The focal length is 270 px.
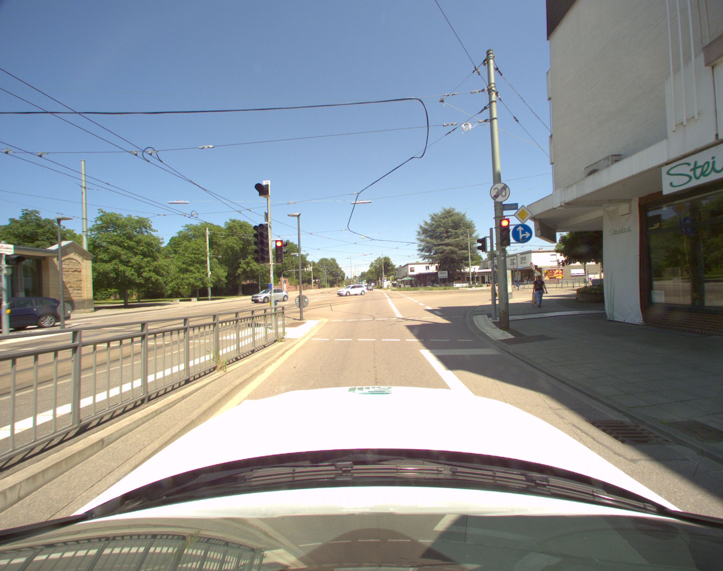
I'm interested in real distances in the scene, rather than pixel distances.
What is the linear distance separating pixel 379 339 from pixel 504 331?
12.1ft

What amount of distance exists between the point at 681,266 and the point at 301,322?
1145 centimetres

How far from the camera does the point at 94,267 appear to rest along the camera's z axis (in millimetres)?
22737

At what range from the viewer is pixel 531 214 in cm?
817

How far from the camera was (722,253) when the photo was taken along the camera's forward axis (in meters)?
7.21

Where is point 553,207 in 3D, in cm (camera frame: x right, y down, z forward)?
(519, -211, 752)

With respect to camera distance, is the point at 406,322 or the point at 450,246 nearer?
the point at 406,322

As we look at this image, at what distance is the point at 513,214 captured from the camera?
8.17 meters

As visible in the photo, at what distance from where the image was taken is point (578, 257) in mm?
14632

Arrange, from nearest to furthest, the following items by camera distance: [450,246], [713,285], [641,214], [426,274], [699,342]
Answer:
[699,342], [713,285], [641,214], [450,246], [426,274]

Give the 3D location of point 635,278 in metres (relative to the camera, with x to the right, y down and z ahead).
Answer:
(7.04, -0.15, 7.09)

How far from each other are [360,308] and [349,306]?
5.59 ft

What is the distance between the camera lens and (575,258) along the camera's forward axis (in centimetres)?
1467

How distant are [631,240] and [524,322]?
3.54m

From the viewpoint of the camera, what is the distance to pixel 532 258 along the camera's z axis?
54819 millimetres

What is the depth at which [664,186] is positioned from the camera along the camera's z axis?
4867 millimetres

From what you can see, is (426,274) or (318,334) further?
(426,274)

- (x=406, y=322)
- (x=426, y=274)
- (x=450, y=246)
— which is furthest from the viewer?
(x=426, y=274)

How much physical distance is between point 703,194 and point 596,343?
401 centimetres

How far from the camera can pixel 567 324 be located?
795cm

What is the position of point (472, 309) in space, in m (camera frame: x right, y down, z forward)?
(5.70, 1.34, 14.57)

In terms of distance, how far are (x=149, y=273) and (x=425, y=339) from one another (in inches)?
1184

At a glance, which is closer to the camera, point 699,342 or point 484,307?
point 699,342
